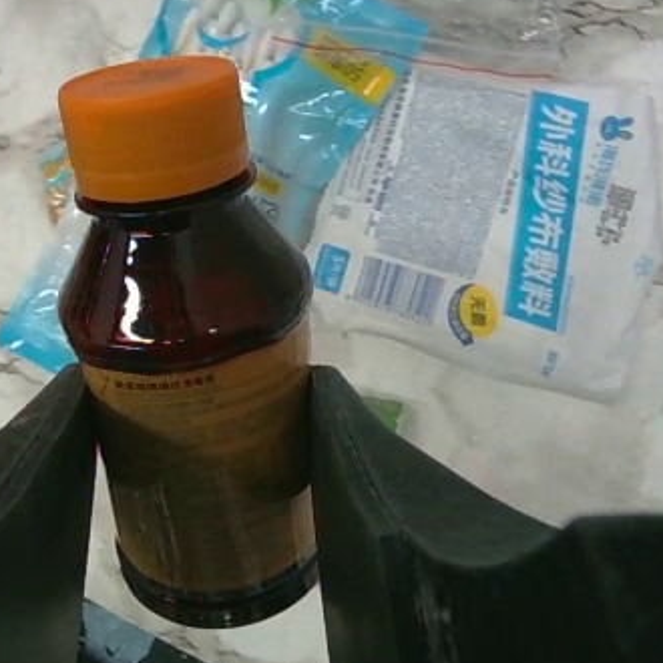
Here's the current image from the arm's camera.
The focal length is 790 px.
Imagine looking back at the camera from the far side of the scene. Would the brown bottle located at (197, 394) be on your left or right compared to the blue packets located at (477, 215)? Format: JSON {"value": "right"}
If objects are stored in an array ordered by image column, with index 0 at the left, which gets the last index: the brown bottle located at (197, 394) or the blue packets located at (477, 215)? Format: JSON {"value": "the blue packets"}
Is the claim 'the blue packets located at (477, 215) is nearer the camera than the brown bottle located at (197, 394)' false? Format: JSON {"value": "yes"}
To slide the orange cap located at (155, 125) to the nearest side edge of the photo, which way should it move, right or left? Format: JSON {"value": "left"}
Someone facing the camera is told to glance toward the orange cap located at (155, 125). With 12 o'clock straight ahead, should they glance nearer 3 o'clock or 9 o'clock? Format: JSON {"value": "3 o'clock"}
